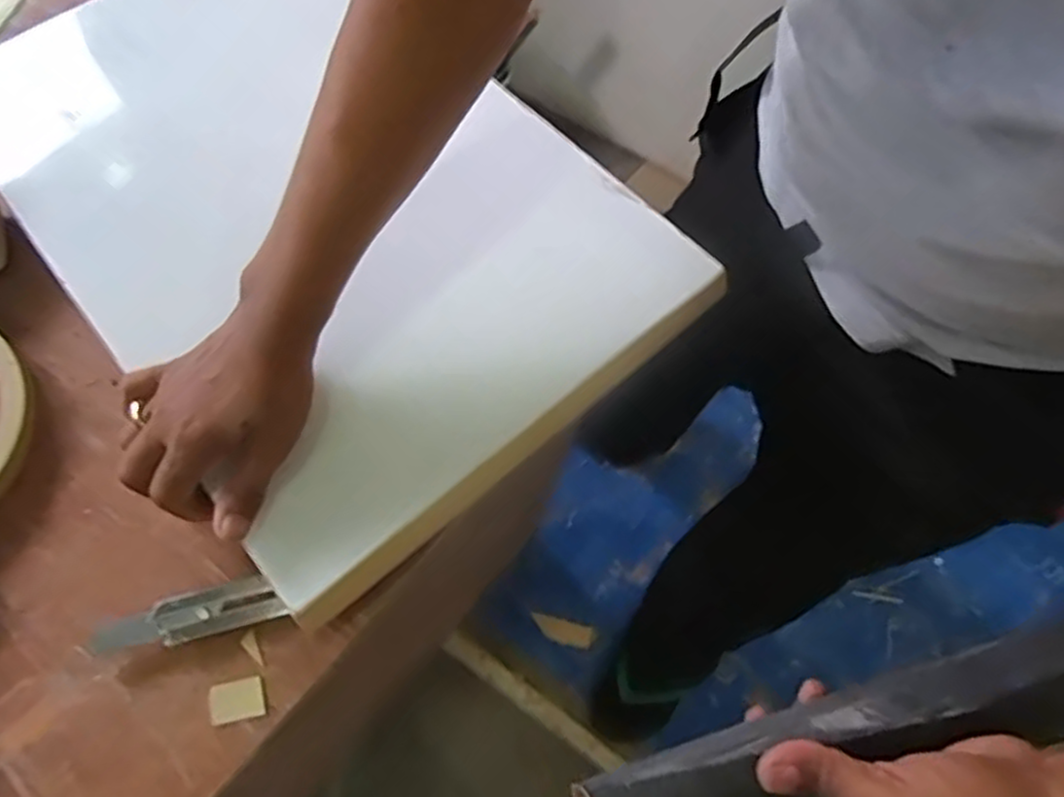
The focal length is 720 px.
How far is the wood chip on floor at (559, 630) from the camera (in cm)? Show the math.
Opposite edges: (531, 618), (596, 637)
Physical size: about 10.9 cm
Apparent size = sqrt((596 - 531)^2 + (637 - 618)^2) = 68 px
Distance from the camera = focal length * physical size / apparent size = 720 * 10.9 / 68 = 115.4 cm
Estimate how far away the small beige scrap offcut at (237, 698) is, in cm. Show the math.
Opposite edges: (208, 708), (265, 695)
Physical size: about 3.6 cm
Apparent size = sqrt((265 - 208)^2 + (708 - 695)^2) = 58 px
Distance from the camera = focal length * physical size / apparent size = 720 * 3.6 / 58 = 44.7 cm
